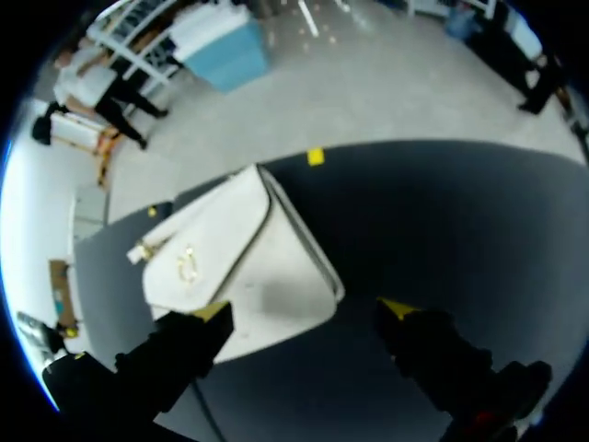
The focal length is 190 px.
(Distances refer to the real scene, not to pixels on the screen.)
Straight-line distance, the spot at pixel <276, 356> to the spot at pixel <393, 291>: 14 centimetres.
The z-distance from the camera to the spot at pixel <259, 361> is 18 centimetres.
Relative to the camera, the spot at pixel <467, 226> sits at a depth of 14 centimetres.
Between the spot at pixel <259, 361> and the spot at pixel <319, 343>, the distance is 8 centimetres.
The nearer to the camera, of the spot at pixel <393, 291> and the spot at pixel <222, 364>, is the spot at pixel <393, 291>.
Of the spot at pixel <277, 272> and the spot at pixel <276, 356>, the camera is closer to the spot at pixel <277, 272>.
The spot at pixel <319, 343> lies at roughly 17 centimetres from the camera.
